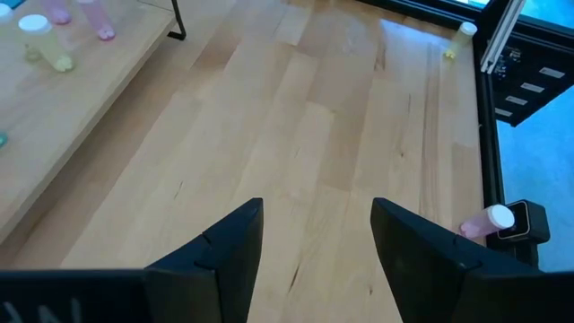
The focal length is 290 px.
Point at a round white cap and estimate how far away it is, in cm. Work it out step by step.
Position in the image: (500, 215)
Edges: (489, 216), (513, 216)
Size in pixels = 513 - 489 = 24 px
Physical size ≈ 2.8 cm
Distance = focal length × physical size / size in pixels = 290 × 2.8 / 24 = 33.8 cm
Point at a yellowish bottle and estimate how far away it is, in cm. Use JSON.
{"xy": [467, 30], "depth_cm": 49.9}
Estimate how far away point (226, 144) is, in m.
0.40
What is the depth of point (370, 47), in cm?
53.5
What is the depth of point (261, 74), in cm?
46.5
